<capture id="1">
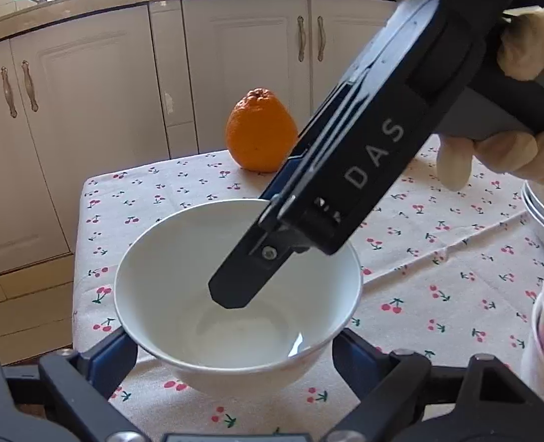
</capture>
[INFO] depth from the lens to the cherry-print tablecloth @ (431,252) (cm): 29.8
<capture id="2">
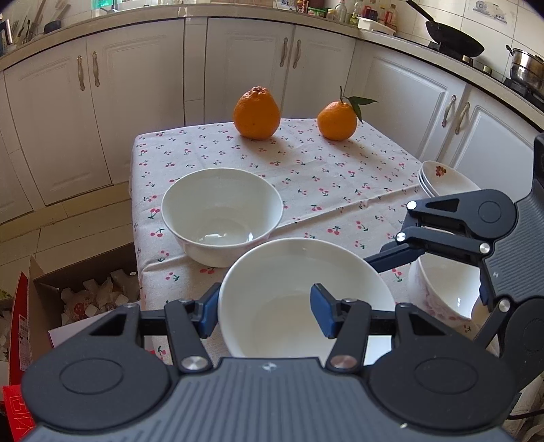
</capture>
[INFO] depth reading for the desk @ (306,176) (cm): 36.5
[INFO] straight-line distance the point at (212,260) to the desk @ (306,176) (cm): 21.3
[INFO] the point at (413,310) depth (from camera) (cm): 8.7
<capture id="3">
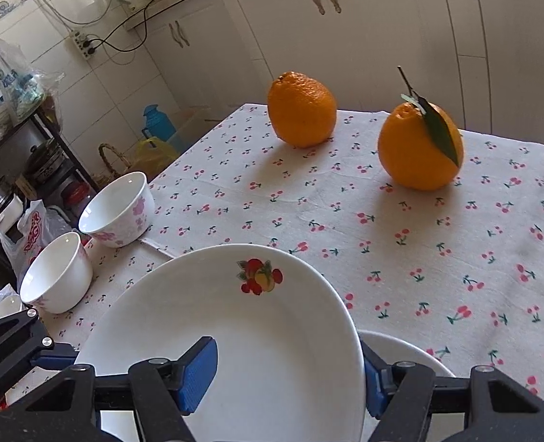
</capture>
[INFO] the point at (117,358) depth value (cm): 17.2
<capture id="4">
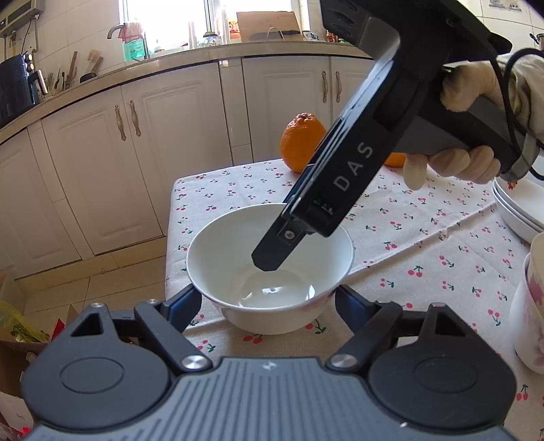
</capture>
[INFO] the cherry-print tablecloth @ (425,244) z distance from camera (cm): 22.7
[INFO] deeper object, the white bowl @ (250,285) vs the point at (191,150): point at (191,150)
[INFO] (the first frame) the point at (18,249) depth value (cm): 95.2
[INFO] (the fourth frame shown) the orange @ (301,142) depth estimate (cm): 34.6
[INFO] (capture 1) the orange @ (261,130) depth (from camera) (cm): 39.0
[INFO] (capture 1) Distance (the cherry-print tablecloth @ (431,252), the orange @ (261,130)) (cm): 21.2
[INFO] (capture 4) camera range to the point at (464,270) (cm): 19.1
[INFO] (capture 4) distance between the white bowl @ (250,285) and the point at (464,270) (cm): 20.5
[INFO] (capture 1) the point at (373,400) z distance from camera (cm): 7.4
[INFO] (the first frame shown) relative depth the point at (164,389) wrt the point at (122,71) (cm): -68.0
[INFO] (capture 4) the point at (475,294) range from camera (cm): 16.5
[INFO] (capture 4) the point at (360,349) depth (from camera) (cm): 6.5
